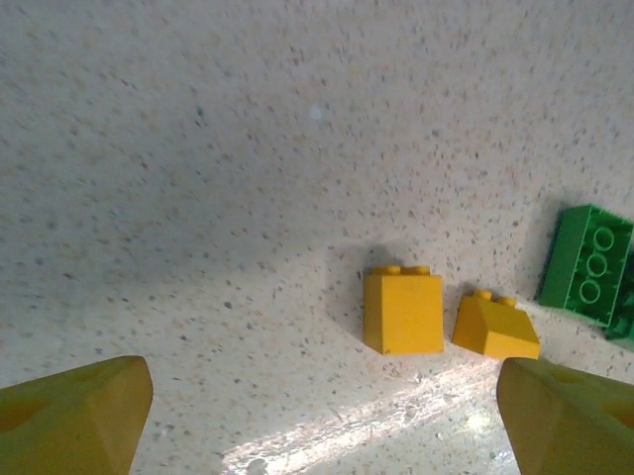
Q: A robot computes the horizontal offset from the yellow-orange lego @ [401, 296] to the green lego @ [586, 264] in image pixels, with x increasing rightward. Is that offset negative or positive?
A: Positive.
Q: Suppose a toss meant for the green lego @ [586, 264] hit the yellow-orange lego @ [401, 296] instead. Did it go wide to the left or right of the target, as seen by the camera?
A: Left.
